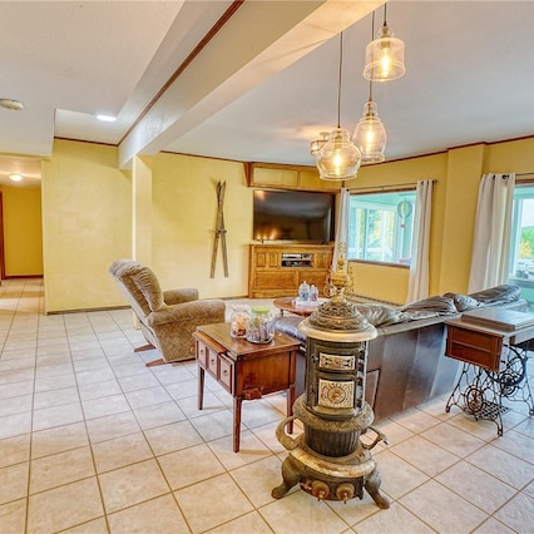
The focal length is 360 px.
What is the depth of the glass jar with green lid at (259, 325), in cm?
226.5
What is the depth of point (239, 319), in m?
2.363
